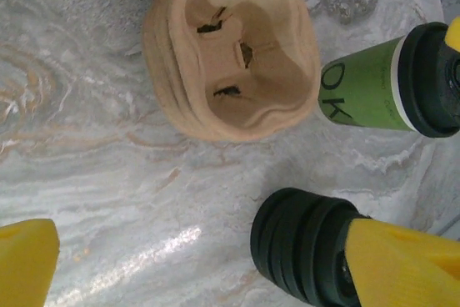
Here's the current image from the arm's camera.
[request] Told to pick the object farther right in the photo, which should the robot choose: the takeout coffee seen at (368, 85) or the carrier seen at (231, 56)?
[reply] the takeout coffee
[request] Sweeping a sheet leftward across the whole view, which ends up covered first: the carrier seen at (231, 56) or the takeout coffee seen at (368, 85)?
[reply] the takeout coffee
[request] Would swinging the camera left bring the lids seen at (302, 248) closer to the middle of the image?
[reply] no
